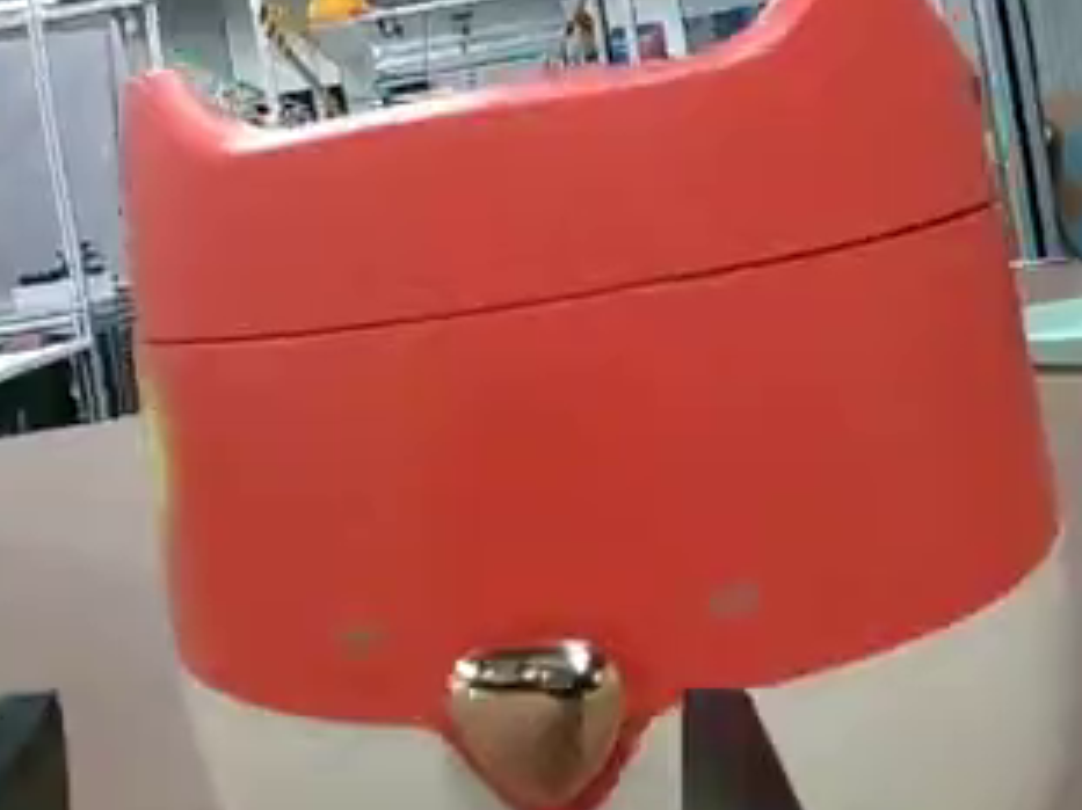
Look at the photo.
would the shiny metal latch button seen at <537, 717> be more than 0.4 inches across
yes
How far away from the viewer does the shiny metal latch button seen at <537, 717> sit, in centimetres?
~19.1 centimetres
